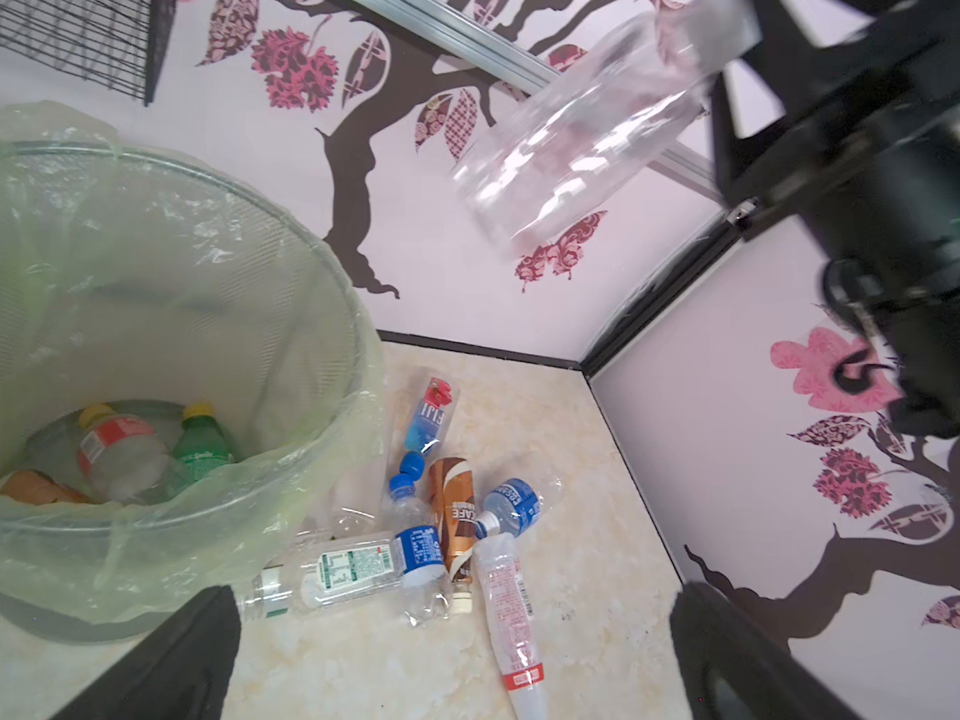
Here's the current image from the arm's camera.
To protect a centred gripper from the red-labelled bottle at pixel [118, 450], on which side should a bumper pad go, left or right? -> left
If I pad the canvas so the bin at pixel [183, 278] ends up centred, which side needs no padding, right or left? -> right
